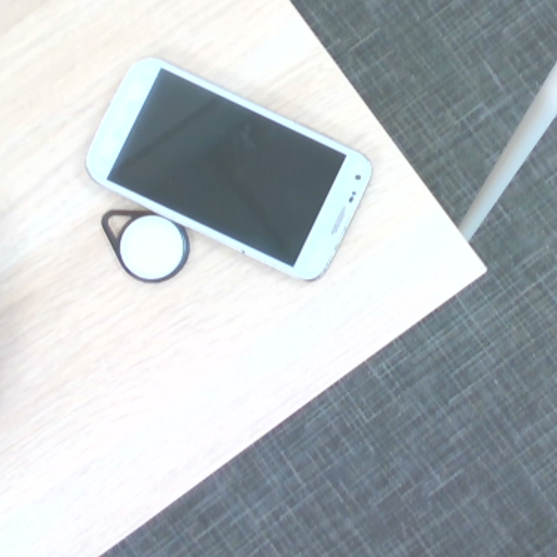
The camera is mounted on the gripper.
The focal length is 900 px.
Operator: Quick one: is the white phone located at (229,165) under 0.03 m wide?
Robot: no
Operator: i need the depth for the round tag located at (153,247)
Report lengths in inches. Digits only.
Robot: 18.4
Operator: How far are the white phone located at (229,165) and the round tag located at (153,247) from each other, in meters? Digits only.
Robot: 0.058
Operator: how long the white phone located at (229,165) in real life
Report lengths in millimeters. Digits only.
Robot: 138
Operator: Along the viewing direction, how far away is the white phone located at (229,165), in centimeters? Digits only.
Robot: 46.3
